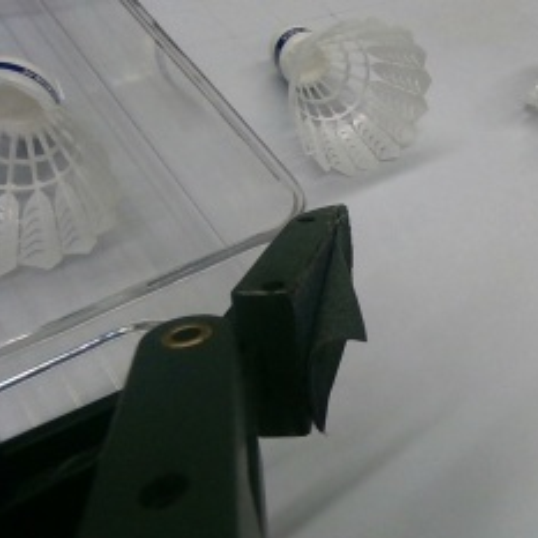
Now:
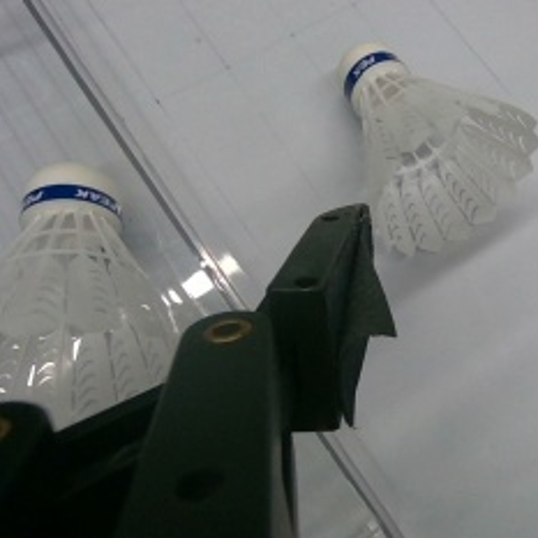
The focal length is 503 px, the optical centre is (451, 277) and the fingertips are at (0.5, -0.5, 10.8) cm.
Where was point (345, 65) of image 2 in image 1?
[272, 41]
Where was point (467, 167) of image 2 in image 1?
[376, 117]
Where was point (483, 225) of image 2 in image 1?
[390, 160]
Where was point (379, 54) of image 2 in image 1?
[298, 28]
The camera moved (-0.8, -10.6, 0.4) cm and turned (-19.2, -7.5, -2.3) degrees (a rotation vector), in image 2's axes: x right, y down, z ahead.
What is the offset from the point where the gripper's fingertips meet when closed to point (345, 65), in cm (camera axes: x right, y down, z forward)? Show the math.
Same point in image 1: (272, 41)
Lens distortion: small
With the camera's turn undone = (272, 41) rotated by (19.2, 7.5, 2.3) degrees = (323, -205)
Parallax in y = -205 − 65 = -270 px
Pixels from centre = -205 − 277 = -482 px
Depth = (focal length × move down − pixels from centre × move ahead) ÷ parallax = (503 × (-10.6) − (-482) × 0.4) ÷ (-270) = (-5331.8 − (-192.8)) ÷ (-270) = -5139 ÷ (-270) = 19.0 cm
Right of the camera = (x − centre x) × depth ÷ focal length = (345 − 451) × 19.0 ÷ 503 = -4.0 cm
Down from the camera = (y − centre y) × depth ÷ focal length = (65 − 277) × 19.0 ÷ 503 = -8.0 cm
Offset = (right, down, depth) − fingertips = (-4.0, -8.0, 19.0) − (0.5, -0.5, 10.8) = (-4.5, -7.5, 8.2) cm
Between the fingers? no
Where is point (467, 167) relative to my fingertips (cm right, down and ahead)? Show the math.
Same point in image 1: (376, 117)
Lens distortion: small
With the camera's turn undone = (376, 117) rotated by (19.2, 7.5, 2.3) degrees = (447, -99)
Parallax in y = -99 − 167 = -266 px
Pixels from centre = -99 − 277 = -376 px
Depth = (focal length × move down − pixels from centre × move ahead) ÷ parallax = (503 × (-10.6) − (-376) × 0.4) ÷ (-266) = (-5331.8 − (-150.4)) ÷ (-266) = -5181.4 ÷ (-266) = 19.5 cm
Right of the camera = (x − centre x) × depth ÷ focal length = (467 − 451) × 19.5 ÷ 503 = 0.6 cm
Down from the camera = (y − centre y) × depth ÷ focal length = (167 − 277) × 19.5 ÷ 503 = -4.3 cm
Offset = (right, down, depth) − fingertips = (0.6, -4.3, 19.5) − (0.5, -0.5, 10.8) = (0.1, -3.8, 8.7) cm
Between the fingers? no
